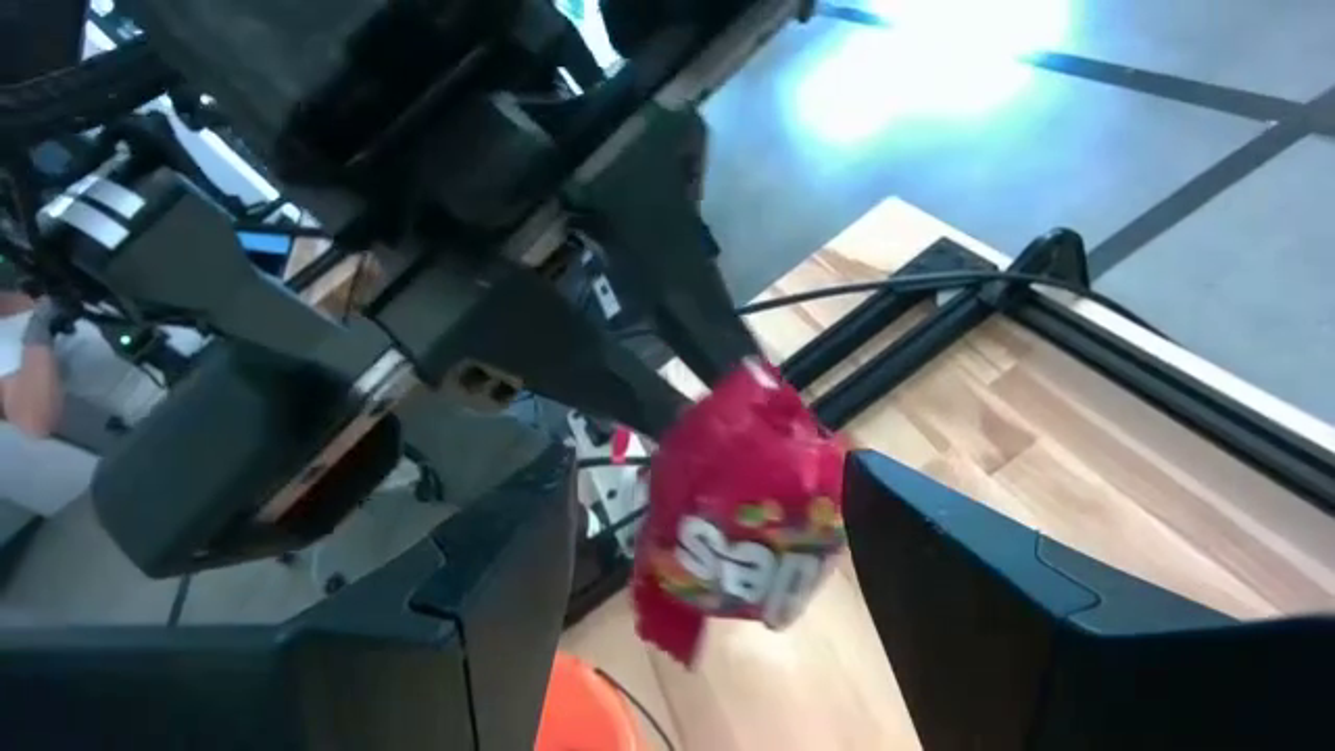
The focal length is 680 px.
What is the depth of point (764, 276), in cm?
206.1
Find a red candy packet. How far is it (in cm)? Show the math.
Position in the image: (743, 520)
Opposite edges: (652, 466), (821, 577)
Apparent size = sqrt((821 - 652)^2 + (577 - 466)^2) = 202 px
Actual size ≈ 3.5 cm
Distance from the camera = focal length * actual size / apparent size = 680 * 3.5 / 202 = 11.8 cm
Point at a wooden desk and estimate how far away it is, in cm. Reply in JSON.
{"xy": [1085, 459], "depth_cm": 40.0}
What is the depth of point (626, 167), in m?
0.130
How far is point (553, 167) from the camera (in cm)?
13.1
